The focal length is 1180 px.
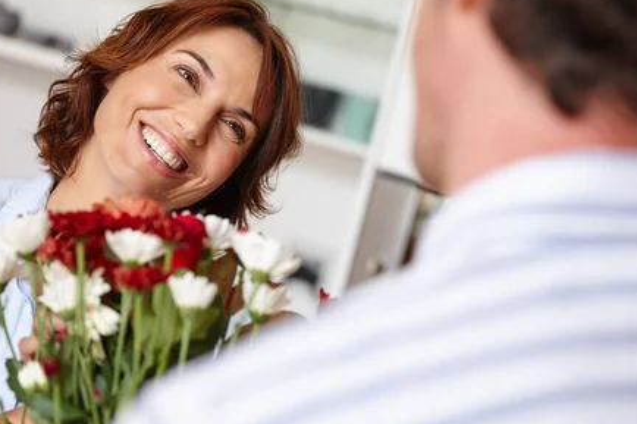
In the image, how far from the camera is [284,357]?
0.54m

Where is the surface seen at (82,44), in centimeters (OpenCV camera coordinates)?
(-73, -52, 363)

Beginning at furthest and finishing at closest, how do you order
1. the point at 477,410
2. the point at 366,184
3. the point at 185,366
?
the point at 366,184 > the point at 185,366 > the point at 477,410

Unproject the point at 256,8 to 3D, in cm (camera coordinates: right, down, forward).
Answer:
(-9, -30, 173)

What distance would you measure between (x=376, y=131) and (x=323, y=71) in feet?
0.96

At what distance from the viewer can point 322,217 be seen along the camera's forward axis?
143 inches

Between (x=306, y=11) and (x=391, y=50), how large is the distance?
0.93 feet

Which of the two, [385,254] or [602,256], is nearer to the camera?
[602,256]

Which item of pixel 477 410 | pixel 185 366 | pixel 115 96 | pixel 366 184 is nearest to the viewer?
pixel 477 410

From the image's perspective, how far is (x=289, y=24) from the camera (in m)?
3.46

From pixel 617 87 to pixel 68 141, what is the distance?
1300 millimetres

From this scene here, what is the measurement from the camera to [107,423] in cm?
84

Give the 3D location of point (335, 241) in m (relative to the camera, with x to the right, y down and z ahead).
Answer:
(0.05, 0.09, 3.64)

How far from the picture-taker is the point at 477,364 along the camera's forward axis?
0.54 meters

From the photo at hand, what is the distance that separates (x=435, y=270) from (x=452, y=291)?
2cm

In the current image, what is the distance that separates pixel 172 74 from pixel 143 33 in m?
0.10

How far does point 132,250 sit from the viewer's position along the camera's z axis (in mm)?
828

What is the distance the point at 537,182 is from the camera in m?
0.58

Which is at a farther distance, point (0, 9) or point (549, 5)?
point (0, 9)

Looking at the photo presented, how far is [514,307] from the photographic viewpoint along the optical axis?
0.55 metres

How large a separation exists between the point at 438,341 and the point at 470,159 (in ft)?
0.40

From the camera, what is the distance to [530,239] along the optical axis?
0.57m
